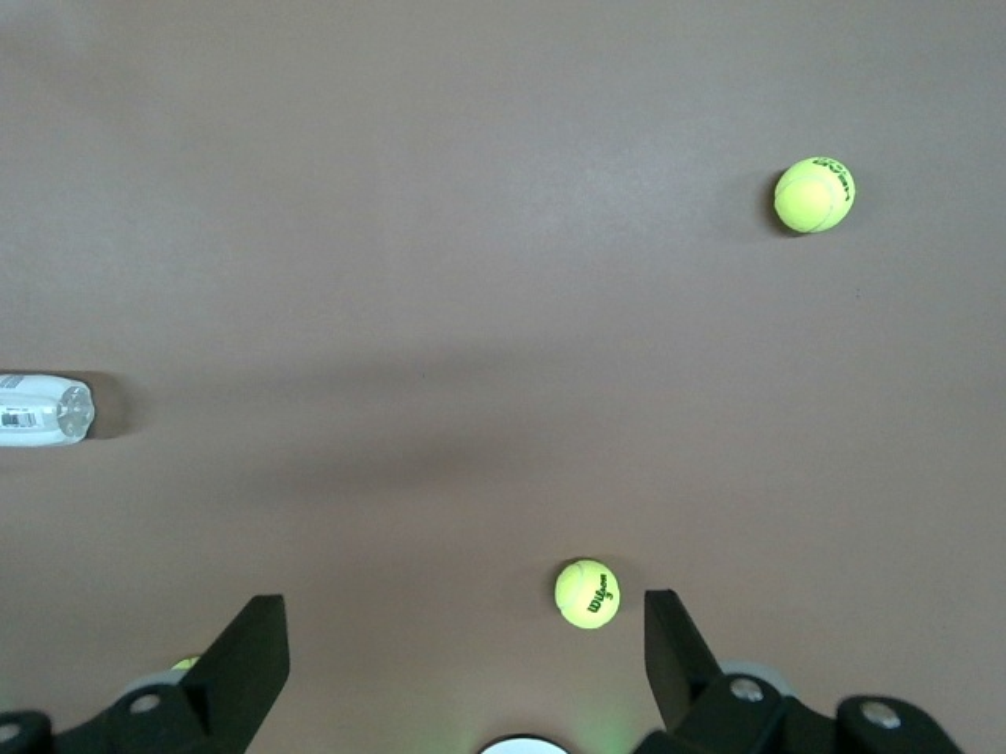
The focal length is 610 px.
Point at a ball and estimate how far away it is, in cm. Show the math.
Position in the image: (815, 192)
Edges: (815, 157), (815, 231)
Size in the image = 231 - 157 = 74 px
Actual size ≈ 6.5 cm
Distance from the camera = focal length · actual size / size in the image = 610 · 6.5 / 74 = 53.6 cm
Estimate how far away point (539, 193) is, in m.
0.595
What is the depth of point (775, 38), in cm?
55.9
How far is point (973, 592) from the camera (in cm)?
66.3
